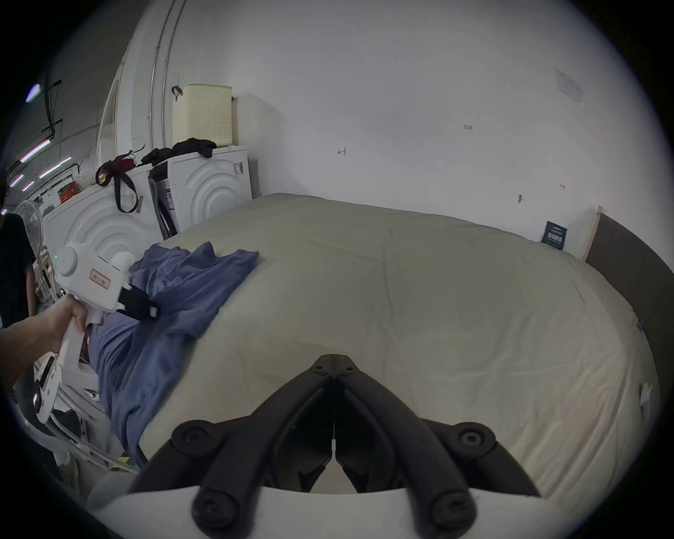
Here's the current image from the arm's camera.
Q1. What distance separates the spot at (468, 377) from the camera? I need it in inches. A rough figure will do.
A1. 8 in.

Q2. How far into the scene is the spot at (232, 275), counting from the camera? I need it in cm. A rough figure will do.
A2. 39 cm.

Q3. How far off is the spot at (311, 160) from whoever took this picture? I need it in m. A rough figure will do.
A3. 1.05 m.

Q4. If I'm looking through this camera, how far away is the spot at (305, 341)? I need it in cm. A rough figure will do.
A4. 27 cm.

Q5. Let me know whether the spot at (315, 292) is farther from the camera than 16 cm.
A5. Yes.

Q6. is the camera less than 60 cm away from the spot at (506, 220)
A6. No.

